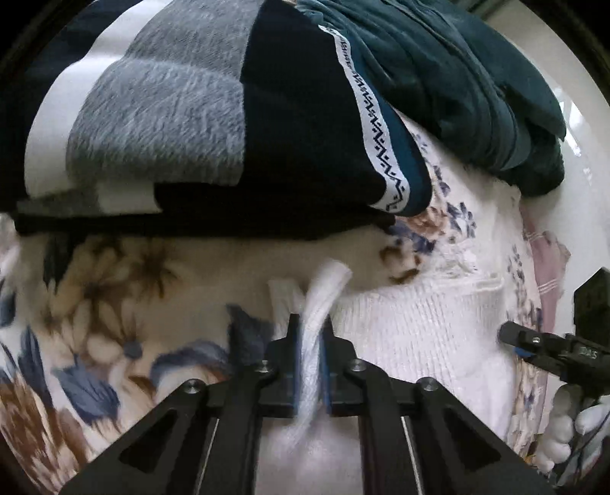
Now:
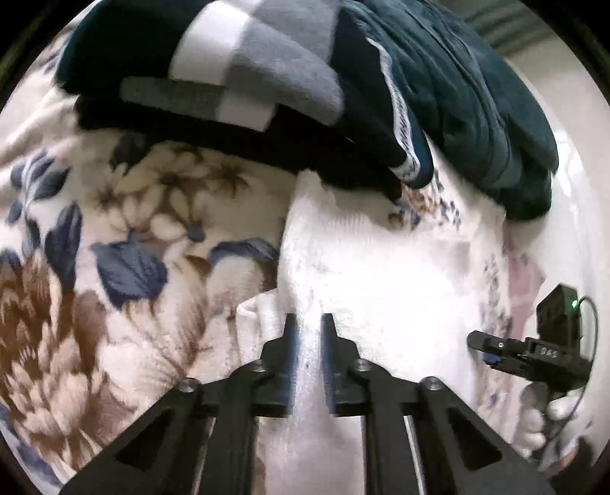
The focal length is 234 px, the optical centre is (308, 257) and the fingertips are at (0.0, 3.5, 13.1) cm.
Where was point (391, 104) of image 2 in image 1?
[356, 105]
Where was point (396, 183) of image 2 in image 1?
[382, 210]
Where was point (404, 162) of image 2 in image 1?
[384, 195]
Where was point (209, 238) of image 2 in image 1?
[146, 353]
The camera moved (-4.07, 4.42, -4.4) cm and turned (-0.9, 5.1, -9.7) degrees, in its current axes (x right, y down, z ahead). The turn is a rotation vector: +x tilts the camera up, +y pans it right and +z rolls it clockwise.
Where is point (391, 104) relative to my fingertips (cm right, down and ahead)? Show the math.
In image 1: (356, 105)
Lens distortion: too large to triangulate
Estimated depth ≈ 15.8 cm
Right of the camera ≈ 7.0 cm
Down from the camera ≈ -12.9 cm
From the fingertips = (right, down, depth) − fingertips = (7.0, -12.9, 15.8) − (0.0, 3.5, 13.1) = (7.0, -16.4, 2.7) cm
Would the fingertips close on that exact spot? no
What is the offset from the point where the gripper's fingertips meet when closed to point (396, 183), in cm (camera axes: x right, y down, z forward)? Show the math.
In image 1: (382, 210)
Lens distortion: too large to triangulate
Estimated depth ≈ 20.9 cm
Right of the camera ≈ 8.6 cm
Down from the camera ≈ -7.2 cm
From the fingertips = (right, down, depth) − fingertips = (8.6, -7.2, 20.9) − (0.0, 3.5, 13.1) = (8.6, -10.7, 7.8) cm
Would the fingertips close on that exact spot? no
